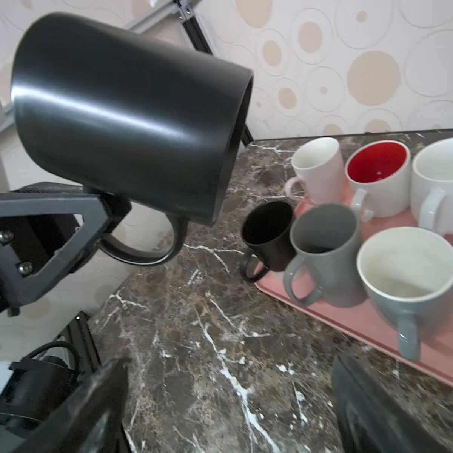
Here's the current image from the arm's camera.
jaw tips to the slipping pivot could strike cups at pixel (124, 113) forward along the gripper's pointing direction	54 mm.
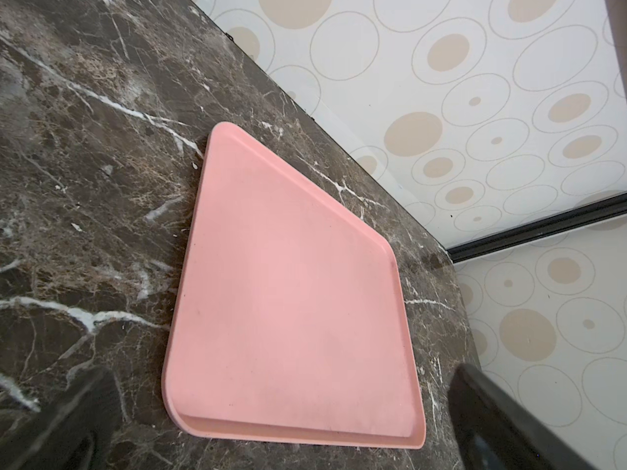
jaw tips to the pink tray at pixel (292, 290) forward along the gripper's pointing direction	210 mm.
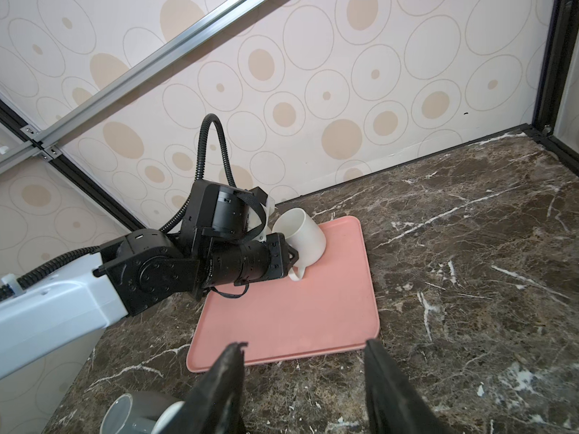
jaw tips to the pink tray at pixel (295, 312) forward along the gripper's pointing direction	267 mm.
